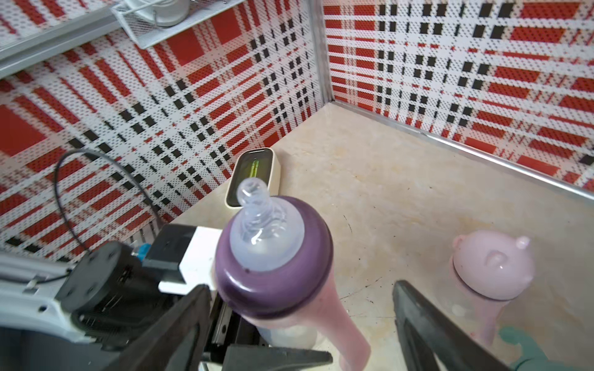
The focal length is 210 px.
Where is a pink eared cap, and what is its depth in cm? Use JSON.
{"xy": [491, 267], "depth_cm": 22.4}
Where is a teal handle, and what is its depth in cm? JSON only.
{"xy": [531, 349], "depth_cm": 22.4}
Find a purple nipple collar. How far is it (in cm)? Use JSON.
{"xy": [273, 257], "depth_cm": 9.3}
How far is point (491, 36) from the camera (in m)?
0.41
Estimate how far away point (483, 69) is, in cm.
45.0
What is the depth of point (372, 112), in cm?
75.1
